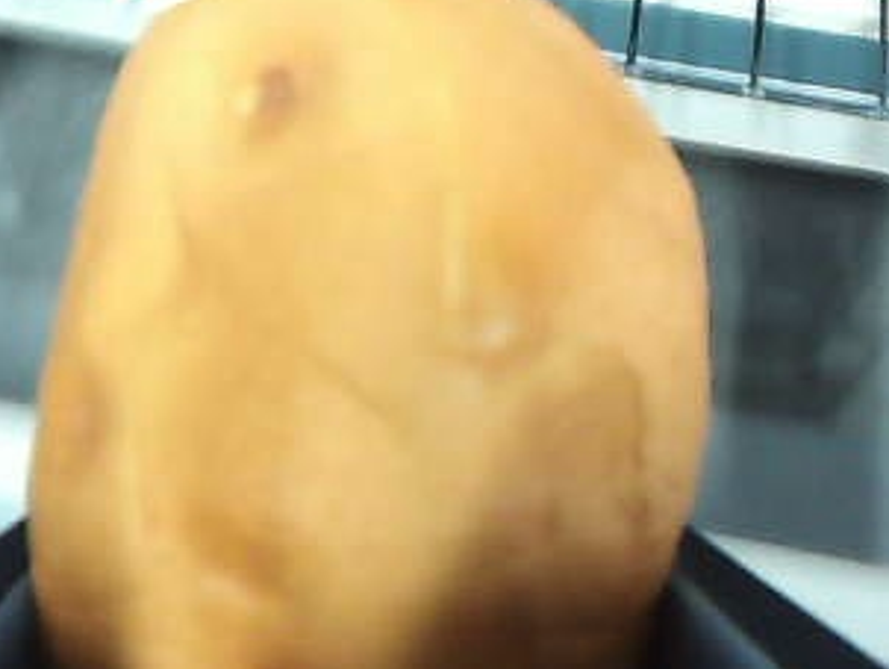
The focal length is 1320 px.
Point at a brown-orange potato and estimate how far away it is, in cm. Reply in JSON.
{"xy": [372, 434], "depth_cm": 8.8}
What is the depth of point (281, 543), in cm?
8.9
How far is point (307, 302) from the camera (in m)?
0.09
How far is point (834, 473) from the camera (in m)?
0.30
